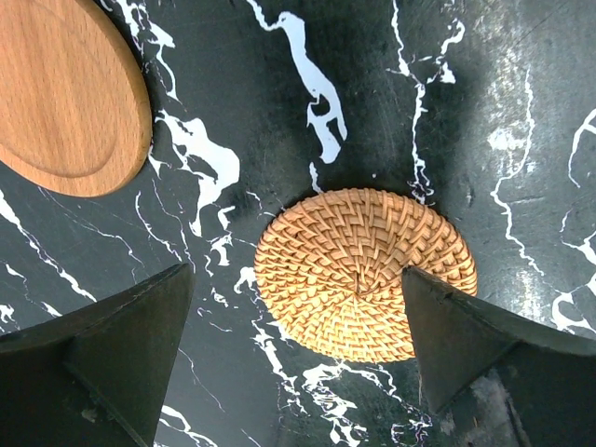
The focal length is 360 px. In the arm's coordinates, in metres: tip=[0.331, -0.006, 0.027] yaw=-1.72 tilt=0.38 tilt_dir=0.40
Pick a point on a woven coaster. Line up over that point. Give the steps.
Woven coaster: pixel (331, 258)
Spot straight below the gripper: (300, 257)
Error right in the picture ≈ 0.014 m
Error up in the picture ≈ 0.002 m
Picture right, in the arm's axes = (cos(yaw), sin(yaw)) = (cos(-1.72), sin(-1.72)) = (-0.149, -0.989)
Picture up, in the arm's axes = (-sin(yaw), cos(yaw)) = (0.989, -0.149)
Move = error right × picture right + error up × picture up = 0.014 × (-0.149, -0.989) + 0.002 × (0.989, -0.149) = (0.000, -0.014) m
Goal = tip + move = (0.331, -0.006) + (0.000, -0.014) = (0.331, -0.020) m
Length of the move = √(0.000² + (-0.014)²) = 0.014 m
Lined up before moving (within 0.02 m)? 0.014 < 0.02, so yes
